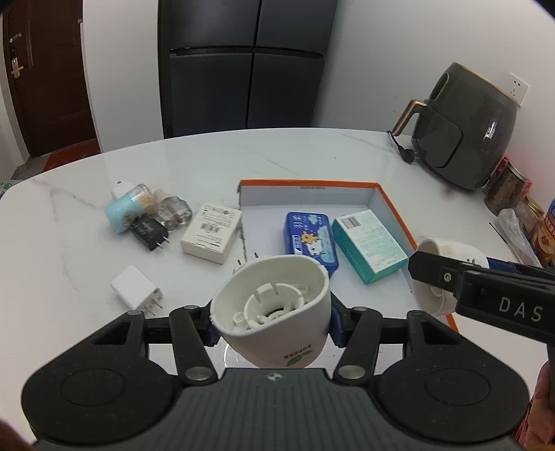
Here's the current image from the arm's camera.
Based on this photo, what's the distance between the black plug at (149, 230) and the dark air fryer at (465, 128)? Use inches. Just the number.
25.9
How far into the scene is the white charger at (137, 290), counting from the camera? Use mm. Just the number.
252
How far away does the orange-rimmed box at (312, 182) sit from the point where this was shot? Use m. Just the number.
0.379
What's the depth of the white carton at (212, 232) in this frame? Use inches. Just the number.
12.5
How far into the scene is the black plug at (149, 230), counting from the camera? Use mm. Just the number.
311
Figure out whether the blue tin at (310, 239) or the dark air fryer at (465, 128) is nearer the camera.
blue tin
